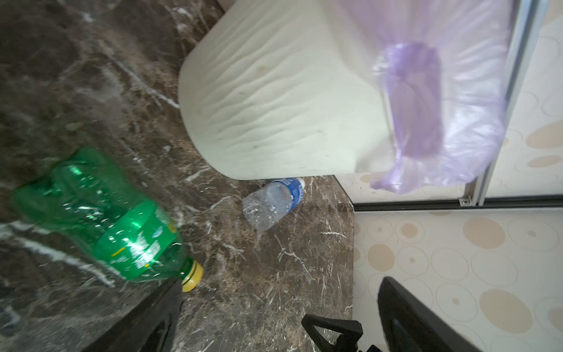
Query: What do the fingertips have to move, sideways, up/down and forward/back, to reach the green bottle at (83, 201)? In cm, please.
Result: left: 14.1 centimetres, up: 0.9 centimetres, forward: 6.0 centimetres
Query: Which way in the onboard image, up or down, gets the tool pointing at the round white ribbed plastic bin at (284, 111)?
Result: up
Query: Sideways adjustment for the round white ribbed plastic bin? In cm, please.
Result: right: 0.7 centimetres
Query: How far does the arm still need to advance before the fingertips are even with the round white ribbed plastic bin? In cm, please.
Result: ~12.5 centimetres
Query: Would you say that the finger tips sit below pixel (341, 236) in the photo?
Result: yes
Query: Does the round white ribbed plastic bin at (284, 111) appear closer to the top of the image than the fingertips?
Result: yes
